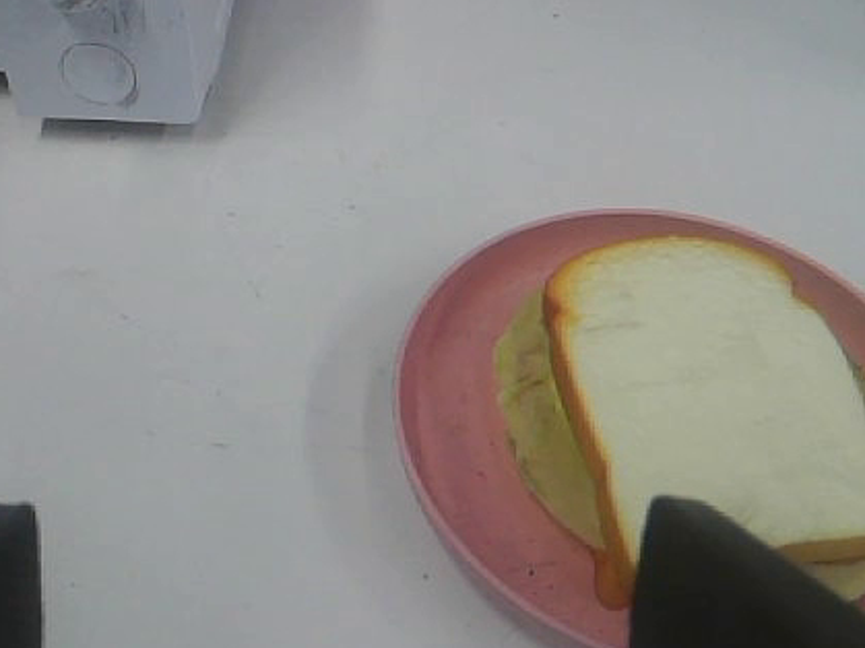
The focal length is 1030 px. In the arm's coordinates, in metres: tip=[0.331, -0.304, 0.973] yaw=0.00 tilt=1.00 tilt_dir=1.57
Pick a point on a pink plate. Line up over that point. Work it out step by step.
Pink plate: at (453, 411)
Spot straight below the gripper: below the image
Error right in the image ≈ 0.054 m
Error up in the image ≈ 0.167 m
Image right, in the arm's axes = (cos(yaw), sin(yaw)) = (cos(0.00), sin(0.00)) = (1.000, 0.000)
Image up, in the arm's axes = (-sin(yaw), cos(yaw)) = (0.000, 1.000)
Move = error right × image right + error up × image up = 0.054 × (1.000, 0.000) + 0.167 × (0.000, 1.000) = (0.054, 0.167) m
Goal = tip + move = (0.331, -0.304) + (0.054, 0.167) = (0.385, -0.137) m
Length of the move = √(0.054² + 0.167²) = 0.176 m
Lined up already (within 0.02 m)? 0.176 ≥ 0.02, so no
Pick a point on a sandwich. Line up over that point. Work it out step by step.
Sandwich: at (711, 397)
Spot straight below the gripper: below the image
Error right in the image ≈ 0.138 m
Error up in the image ≈ 0.145 m
Image right, in the arm's axes = (cos(yaw), sin(yaw)) = (cos(0.00), sin(0.00)) = (1.000, 0.000)
Image up, in the arm's axes = (-sin(yaw), cos(yaw)) = (0.000, 1.000)
Move = error right × image right + error up × image up = 0.138 × (1.000, 0.000) + 0.145 × (0.000, 1.000) = (0.138, 0.145) m
Goal = tip + move = (0.331, -0.304) + (0.138, 0.145) = (0.469, -0.159) m
Length of the move = √(0.138² + 0.145²) = 0.200 m
Lined up already (within 0.02 m)? 0.200 ≥ 0.02, so no
